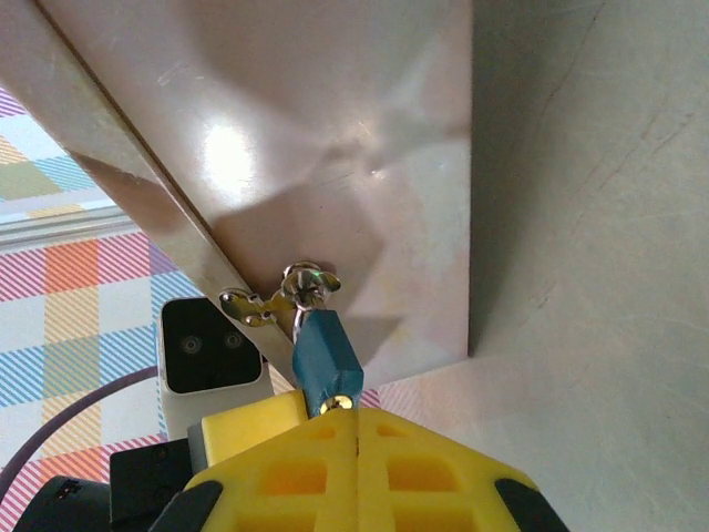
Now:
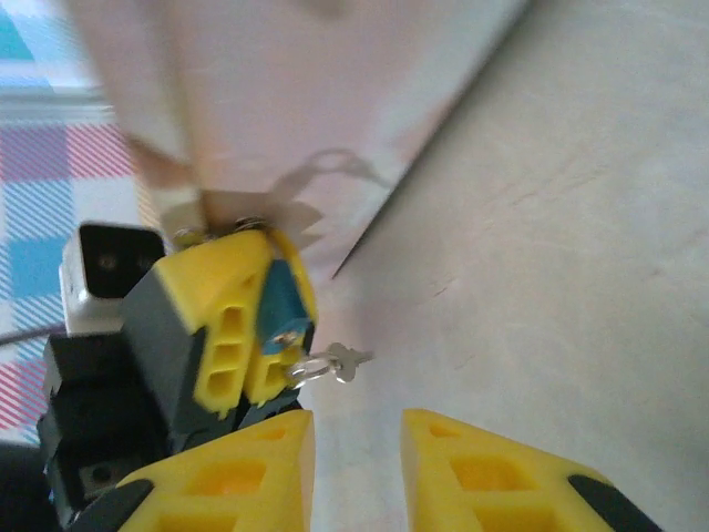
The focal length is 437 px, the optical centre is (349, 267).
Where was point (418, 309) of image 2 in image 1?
[522, 330]
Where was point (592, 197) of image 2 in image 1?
[682, 152]
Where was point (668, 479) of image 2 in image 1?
out of view
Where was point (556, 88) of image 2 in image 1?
[620, 58]
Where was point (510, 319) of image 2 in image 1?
[620, 312]
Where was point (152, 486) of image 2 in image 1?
on the gripper
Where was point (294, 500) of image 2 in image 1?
on the gripper
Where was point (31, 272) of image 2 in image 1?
hidden
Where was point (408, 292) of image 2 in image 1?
[509, 314]
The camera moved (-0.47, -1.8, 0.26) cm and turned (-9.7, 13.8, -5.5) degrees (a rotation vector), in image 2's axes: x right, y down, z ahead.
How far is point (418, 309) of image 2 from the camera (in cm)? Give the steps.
Same point in image 1: (522, 330)
Lens distortion: small
Corrected for the turn = (522, 330) rotated by (9.7, -13.8, 5.5) degrees = (405, 264)
Shift in y = 264 - 309 = -45 px
Pixels from centre = 264 - 267 = -3 px
Depth = (focal length * move down - pixels from centre * move ahead) / shift = (437 * (-1.8) - (-3) * 0.26) / (-45) = (-786.6 - (-0.78)) / (-45) = -785.82 / (-45) = 17.5 cm
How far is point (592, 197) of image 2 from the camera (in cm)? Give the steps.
Same point in image 1: (682, 152)
Lens distortion: small
Corrected for the turn = (682, 152) rotated by (9.7, -13.8, 5.5) degrees = (562, 117)
Shift in y = 117 - 197 = -80 px
Pixels from centre = 117 - 267 = -150 px
Depth = (focal length * move down - pixels from centre * move ahead) / shift = (437 * (-1.8) - (-150) * 0.26) / (-80) = (-786.6 - (-39)) / (-80) = -747.6 / (-80) = 9.3 cm
